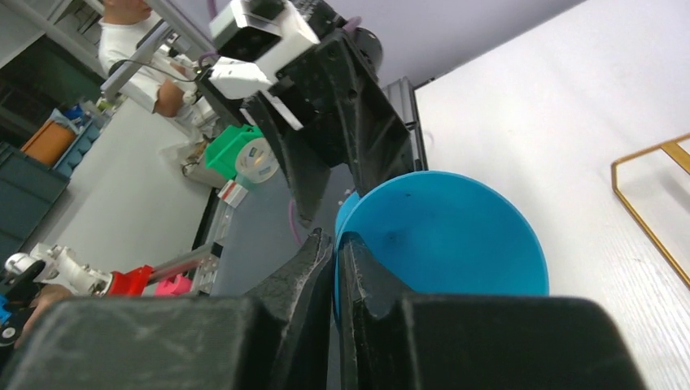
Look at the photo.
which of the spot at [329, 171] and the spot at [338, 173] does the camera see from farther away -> That's the spot at [338, 173].
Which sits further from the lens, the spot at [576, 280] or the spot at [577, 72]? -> Probably the spot at [577, 72].
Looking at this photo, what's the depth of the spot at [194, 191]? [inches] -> Roughly 108 inches from the viewpoint.
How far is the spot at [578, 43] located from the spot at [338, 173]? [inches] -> 18 inches or so.
